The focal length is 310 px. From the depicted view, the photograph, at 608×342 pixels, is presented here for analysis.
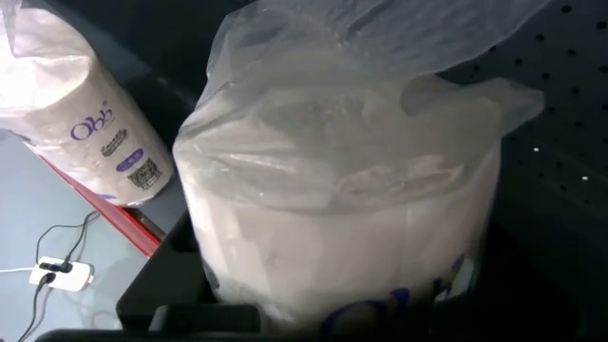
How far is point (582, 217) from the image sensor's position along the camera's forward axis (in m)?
0.329

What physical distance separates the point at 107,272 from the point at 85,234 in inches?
7.03

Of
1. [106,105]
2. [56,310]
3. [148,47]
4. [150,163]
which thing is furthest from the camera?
[56,310]

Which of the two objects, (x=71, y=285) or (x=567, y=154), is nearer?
(x=567, y=154)

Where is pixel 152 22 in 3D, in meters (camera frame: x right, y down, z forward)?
(-0.209, -0.202, 0.415)

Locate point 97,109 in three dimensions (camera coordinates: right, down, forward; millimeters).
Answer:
(-135, -40, 198)

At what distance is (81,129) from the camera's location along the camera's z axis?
0.643ft

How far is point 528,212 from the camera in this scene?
1.147 feet

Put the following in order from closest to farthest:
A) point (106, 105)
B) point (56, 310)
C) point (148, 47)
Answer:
point (106, 105)
point (148, 47)
point (56, 310)

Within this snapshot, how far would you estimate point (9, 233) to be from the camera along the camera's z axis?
44.43 inches

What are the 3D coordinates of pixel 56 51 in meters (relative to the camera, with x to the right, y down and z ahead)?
(-0.144, -0.069, 0.175)

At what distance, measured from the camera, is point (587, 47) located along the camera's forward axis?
0.248m

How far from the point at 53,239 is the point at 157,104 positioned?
111.5 centimetres

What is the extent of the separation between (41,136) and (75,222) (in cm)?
118.4

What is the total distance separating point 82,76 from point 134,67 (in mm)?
232

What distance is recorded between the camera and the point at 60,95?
0.173 metres

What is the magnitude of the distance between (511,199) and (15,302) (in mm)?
1477

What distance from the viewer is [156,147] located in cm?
28.1

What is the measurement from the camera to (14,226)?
1.136 m

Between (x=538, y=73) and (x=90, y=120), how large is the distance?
0.365 metres

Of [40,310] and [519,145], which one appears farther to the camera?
[40,310]

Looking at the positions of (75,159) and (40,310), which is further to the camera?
(40,310)

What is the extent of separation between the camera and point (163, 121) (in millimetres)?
352
